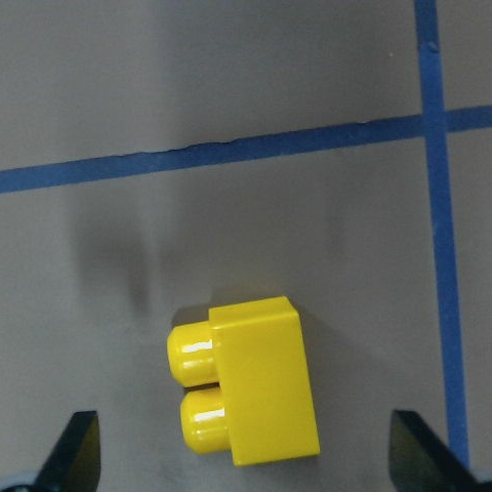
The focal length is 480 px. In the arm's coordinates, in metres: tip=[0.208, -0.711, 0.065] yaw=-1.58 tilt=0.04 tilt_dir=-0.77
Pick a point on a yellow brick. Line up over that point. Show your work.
Yellow brick: pixel (265, 379)
Spot straight below the gripper: (238, 379)
Offset right in the image ≈ 0.011 m
Offset up in the image ≈ -0.001 m
Image right, in the arm's axes = (cos(yaw), sin(yaw)) = (cos(-1.58), sin(-1.58)) = (-0.009, -1.000)
Image up, in the arm's axes = (-sin(yaw), cos(yaw)) = (1.000, -0.009)
Move = offset right × image right + offset up × image up = 0.011 × (-0.009, -1.000) + (-0.001) × (1.000, -0.009) = (-0.001, -0.011) m
Target = tip + move = (0.208, -0.711) + (-0.001, -0.011) = (0.207, -0.722) m
Length of the move = √((-0.001)² + (-0.011)²) = 0.011 m
Lined up before moving (within 0.02 m)? 0.011 < 0.02, so yes
